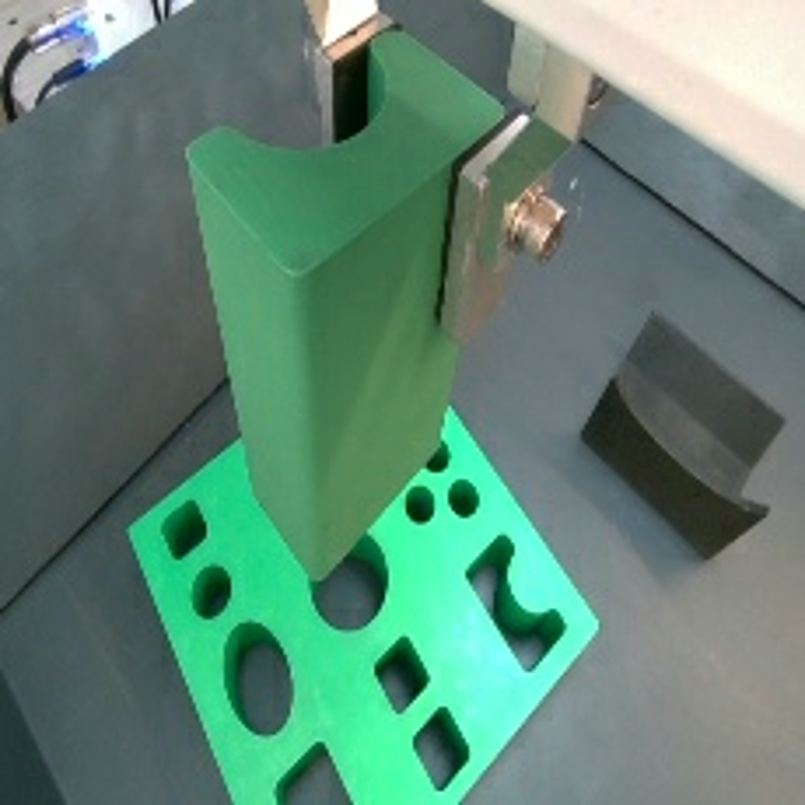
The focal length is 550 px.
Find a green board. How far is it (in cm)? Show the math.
Location: (414, 705)
Opposite edges: (187, 684), (542, 546)
Size in the image = √((542 − 187)² + (684 − 546)²) = 381 px
Physical size ≈ 24.2 cm
Depth = focal length × physical size ÷ size in the image = 550 × 24.2 ÷ 381 = 34.9 cm
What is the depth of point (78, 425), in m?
0.377
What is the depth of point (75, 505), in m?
0.408
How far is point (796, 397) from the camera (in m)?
0.488
